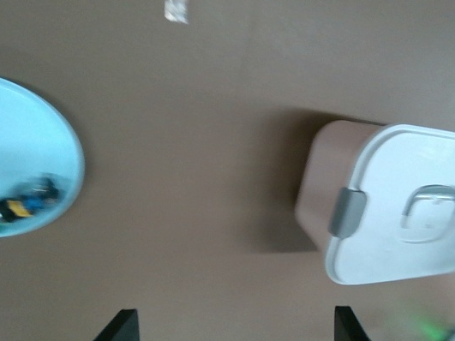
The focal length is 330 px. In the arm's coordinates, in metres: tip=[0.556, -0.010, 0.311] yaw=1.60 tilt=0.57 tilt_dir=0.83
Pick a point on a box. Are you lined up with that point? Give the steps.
Box: pixel (386, 245)
Going straight down, the gripper lands at: (145, 135)
Offset right in the image ≈ 0.270 m
Offset up in the image ≈ -0.149 m
Image right, in the arm's axes = (cos(yaw), sin(yaw)) = (cos(1.60), sin(1.60)) = (-0.029, 1.000)
Image up, in the arm's axes = (-sin(yaw), cos(yaw)) = (-1.000, -0.029)
Move = offset right × image right + offset up × image up = 0.270 × (-0.029, 1.000) + (-0.149) × (-1.000, -0.029) = (0.141, 0.274) m
New position = tip + move = (0.556, -0.010) + (0.141, 0.274) = (0.697, 0.264) m
Distance to move = √(0.141² + 0.274²) = 0.308 m
Lined up (within 0.02 m)? 0.308 ≥ 0.02, so no
